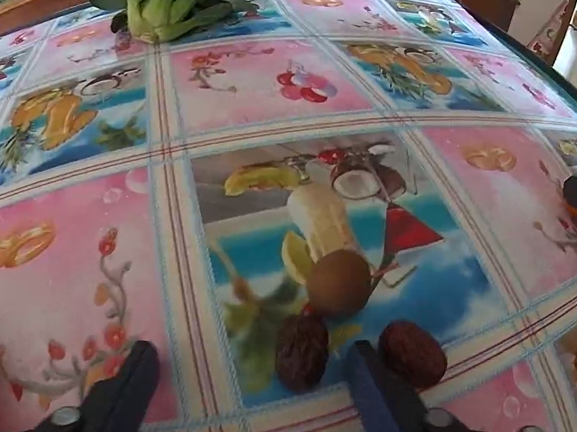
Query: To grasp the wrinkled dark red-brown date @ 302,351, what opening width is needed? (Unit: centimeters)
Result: That'd be about 1.8 cm.
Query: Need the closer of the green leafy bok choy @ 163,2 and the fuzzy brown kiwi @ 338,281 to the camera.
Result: Looks like the fuzzy brown kiwi.
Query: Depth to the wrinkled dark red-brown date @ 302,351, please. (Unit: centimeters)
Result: The wrinkled dark red-brown date @ 302,351 sits about 11.2 cm away.
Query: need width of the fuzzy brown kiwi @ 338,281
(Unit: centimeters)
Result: Something like 2.4 cm.
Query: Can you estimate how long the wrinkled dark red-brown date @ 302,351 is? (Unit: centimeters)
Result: That's around 2.8 cm.
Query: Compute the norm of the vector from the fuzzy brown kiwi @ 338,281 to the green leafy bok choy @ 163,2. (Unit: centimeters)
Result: I get 28.1 cm.
